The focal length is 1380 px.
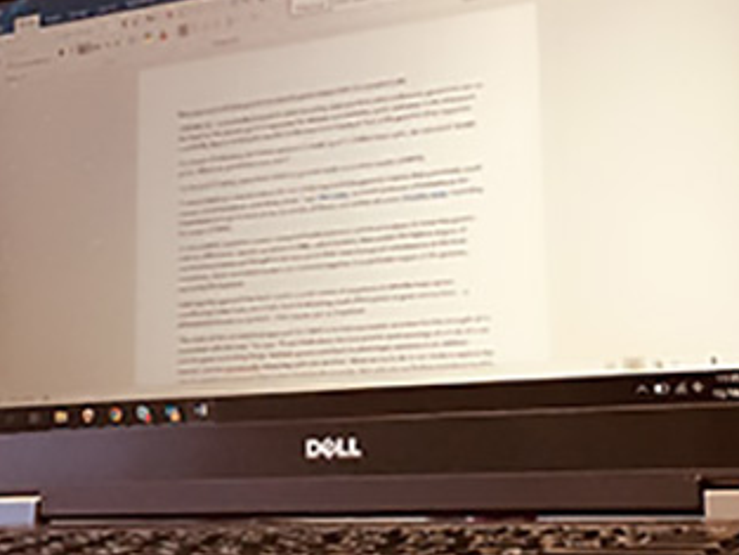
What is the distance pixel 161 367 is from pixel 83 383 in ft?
0.15

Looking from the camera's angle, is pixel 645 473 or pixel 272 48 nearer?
pixel 645 473

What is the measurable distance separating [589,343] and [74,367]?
27 centimetres

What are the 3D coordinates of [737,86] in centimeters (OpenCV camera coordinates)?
(15, -8, 58)

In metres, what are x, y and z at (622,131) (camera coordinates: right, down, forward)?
(0.11, -0.06, 0.60)

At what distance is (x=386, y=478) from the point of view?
621 mm

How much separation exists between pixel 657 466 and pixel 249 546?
190 mm

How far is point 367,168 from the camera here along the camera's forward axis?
64cm

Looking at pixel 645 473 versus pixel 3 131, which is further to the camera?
pixel 3 131

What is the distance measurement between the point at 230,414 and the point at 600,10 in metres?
0.25

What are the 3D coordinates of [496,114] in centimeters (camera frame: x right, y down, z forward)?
(6, -7, 62)

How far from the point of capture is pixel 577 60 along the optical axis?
2.00 feet

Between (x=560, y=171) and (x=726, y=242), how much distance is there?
0.08m

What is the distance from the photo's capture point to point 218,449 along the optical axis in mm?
656

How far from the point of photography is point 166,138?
0.69m

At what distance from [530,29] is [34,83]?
28 cm

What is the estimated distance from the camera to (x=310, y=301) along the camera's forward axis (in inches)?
25.6

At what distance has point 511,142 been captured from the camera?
617mm

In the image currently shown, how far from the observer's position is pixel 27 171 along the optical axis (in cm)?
73

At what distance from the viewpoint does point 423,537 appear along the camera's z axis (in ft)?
1.53
